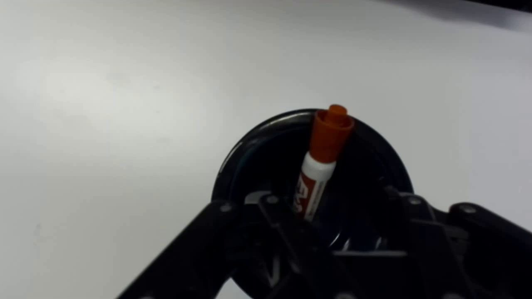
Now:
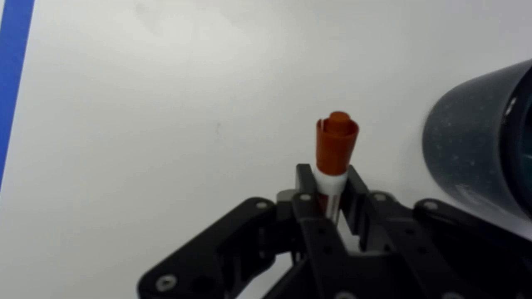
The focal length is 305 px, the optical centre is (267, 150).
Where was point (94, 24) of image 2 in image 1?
out of view
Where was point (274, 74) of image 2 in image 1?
[103, 173]
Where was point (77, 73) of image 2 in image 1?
out of view
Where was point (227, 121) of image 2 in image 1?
[51, 221]
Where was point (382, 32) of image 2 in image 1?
[209, 134]
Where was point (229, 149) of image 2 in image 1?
[49, 251]
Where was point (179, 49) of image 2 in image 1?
[8, 148]
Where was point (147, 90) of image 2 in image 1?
out of view
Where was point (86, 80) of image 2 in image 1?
out of view
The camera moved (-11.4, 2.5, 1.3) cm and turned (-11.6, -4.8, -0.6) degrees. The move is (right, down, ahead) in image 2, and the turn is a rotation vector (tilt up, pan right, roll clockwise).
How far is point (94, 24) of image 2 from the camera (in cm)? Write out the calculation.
Same point in image 1: out of view, so can't triangulate
Depth ≈ 23.9 cm
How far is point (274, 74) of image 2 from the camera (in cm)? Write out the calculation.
Same point in image 1: (103, 173)
Lens distortion: small
Corrected for the turn = (103, 173) rotated by (11.6, 4.8, 0.6) degrees = (134, 110)
Shift in x = 134 − 274 = -140 px
Pixels from centre = 134 − 267 = -133 px
Depth = (focal length × move right − pixels from centre × move ahead) / shift = (305 × (-11.4) − (-133) × 1.3) / (-140) = (-3477 − (-172.9)) / (-140) = -3304.1 / (-140) = 23.6 cm
